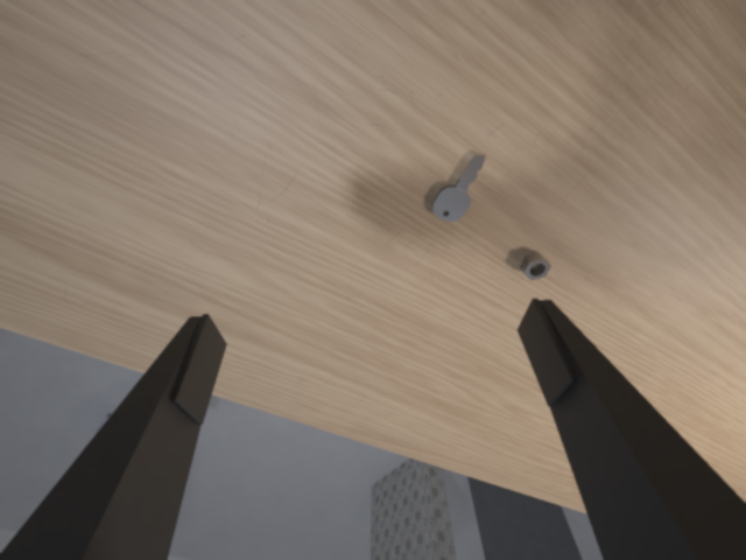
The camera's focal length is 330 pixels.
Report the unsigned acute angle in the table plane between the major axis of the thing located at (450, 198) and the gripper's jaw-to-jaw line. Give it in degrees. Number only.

62

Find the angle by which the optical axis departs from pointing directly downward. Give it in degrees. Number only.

36

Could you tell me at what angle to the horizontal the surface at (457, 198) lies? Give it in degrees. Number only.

0

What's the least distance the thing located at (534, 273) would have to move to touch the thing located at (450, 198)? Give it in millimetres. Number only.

58

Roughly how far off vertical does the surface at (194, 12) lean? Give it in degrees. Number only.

90

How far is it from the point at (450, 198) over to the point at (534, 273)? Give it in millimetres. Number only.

85

